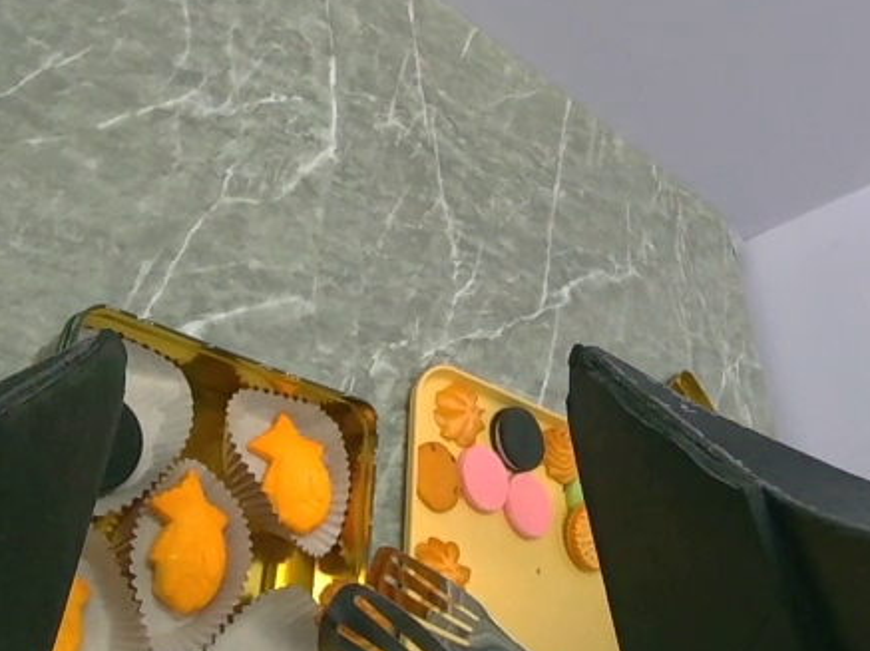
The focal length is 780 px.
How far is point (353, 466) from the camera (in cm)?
42.3
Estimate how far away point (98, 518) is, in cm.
33.3
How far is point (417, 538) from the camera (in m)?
0.470
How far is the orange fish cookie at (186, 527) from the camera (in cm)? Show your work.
Real size ≈ 6.1 cm
Edge pixels: (185, 475), (190, 612)
Size in pixels = √((190 - 185)² + (612 - 475)²) = 137 px
Distance from the camera = focal length · real size / size in pixels = 780 · 6.1 / 137 = 34.7 cm
